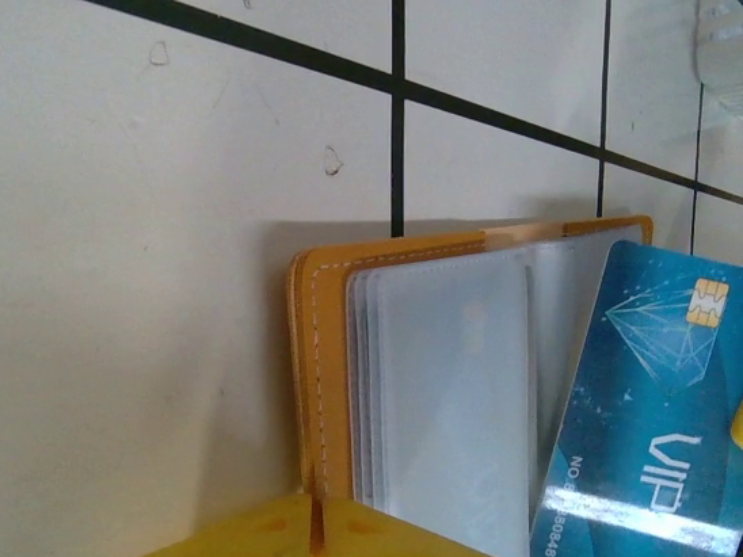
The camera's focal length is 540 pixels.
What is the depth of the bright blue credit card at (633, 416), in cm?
13.9
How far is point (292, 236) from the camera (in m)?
0.094
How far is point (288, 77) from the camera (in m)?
0.091
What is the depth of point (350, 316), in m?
0.091
